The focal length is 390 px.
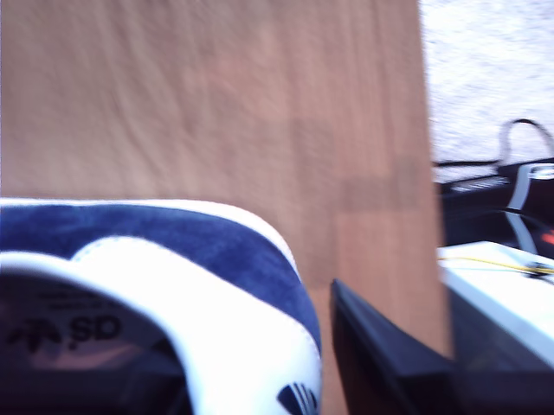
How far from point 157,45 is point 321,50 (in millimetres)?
60

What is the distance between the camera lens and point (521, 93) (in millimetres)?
814

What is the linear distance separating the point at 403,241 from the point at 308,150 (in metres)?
0.05

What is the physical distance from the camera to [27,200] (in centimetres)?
15.1

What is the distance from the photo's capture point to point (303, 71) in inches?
5.85

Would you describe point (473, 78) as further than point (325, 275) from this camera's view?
Yes

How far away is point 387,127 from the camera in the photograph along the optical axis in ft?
0.50

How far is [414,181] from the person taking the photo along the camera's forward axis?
0.517 ft

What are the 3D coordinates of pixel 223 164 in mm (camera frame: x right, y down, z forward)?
(-23, -17, 153)

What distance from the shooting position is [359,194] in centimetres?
15.7

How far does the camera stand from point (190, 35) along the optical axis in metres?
0.14

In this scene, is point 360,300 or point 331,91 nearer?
point 360,300

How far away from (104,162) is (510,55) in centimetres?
89.3

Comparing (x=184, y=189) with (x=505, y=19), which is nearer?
(x=184, y=189)

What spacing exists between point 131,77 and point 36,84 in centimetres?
3.5

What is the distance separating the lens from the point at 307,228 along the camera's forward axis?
0.16 metres

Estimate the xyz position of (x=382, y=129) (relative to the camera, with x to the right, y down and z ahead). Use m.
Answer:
(0.039, -0.031, 0.153)

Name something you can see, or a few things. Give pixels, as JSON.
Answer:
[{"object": "blue shoe", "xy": [190, 238]}]
